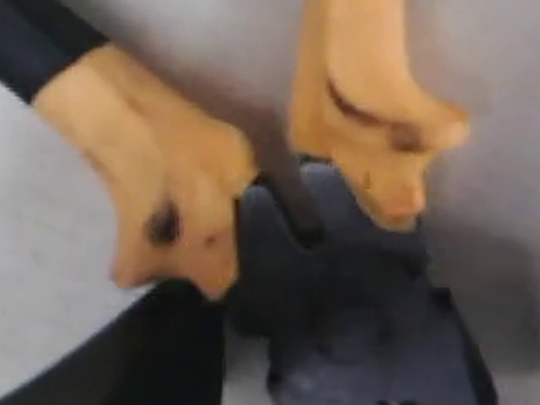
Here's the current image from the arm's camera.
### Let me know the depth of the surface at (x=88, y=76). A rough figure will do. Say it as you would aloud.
Ten centimetres.

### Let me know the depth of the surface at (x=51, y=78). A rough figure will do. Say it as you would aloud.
Ten centimetres.

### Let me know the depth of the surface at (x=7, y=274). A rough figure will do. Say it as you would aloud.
Twelve centimetres.

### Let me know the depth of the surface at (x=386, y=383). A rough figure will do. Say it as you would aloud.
Eleven centimetres.

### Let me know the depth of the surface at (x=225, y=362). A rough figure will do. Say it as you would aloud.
Twelve centimetres.

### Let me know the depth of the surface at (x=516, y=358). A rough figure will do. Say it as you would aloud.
Twelve centimetres.

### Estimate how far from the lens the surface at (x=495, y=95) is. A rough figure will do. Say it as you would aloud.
Eleven centimetres.

